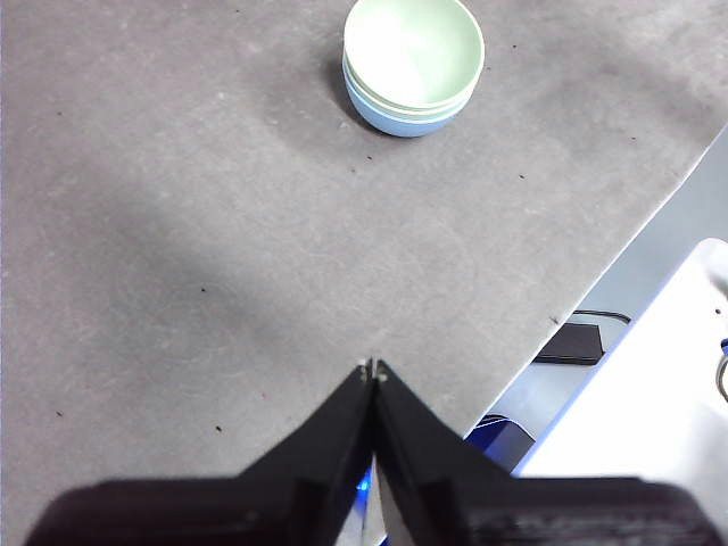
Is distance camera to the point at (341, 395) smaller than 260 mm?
Yes.
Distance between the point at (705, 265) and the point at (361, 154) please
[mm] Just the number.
385
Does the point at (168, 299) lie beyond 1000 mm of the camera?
No.
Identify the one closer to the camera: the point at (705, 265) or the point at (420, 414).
point at (420, 414)
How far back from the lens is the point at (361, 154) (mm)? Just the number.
552
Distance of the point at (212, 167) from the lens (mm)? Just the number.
520
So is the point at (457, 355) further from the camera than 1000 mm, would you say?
No.
